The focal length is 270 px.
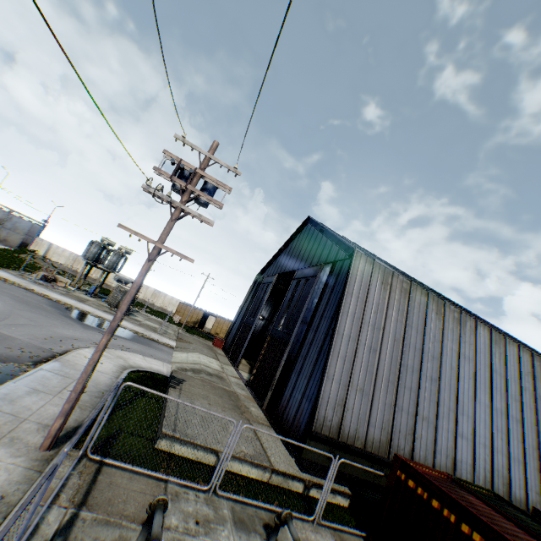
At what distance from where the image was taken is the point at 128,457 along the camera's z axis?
831cm

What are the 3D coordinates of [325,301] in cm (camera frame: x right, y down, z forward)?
(340, 192, 1686)

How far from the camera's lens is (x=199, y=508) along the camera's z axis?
24.1ft

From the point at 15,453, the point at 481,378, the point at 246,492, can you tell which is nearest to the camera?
the point at 15,453

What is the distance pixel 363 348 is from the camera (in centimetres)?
1400

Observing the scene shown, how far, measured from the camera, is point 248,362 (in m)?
35.5

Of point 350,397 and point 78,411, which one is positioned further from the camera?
point 350,397

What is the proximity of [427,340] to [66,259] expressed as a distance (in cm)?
5813

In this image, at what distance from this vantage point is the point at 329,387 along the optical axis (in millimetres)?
12656

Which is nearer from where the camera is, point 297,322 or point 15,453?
point 15,453

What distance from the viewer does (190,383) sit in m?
15.9

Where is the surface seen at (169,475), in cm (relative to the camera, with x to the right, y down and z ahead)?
(-303, 615, 811)

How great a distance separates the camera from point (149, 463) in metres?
8.41

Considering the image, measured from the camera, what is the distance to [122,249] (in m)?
36.1

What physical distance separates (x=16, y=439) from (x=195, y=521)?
5021 mm

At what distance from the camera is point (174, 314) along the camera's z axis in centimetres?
4925

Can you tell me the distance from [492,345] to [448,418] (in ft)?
22.1

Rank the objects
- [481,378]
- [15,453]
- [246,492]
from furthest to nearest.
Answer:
[481,378], [246,492], [15,453]

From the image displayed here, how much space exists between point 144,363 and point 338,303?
1280cm

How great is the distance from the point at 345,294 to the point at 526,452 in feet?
49.9

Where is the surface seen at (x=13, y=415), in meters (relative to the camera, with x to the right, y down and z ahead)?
(-7.29, 4.11, 7.66)

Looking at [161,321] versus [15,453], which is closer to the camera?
[15,453]

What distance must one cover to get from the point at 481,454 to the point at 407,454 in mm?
5477
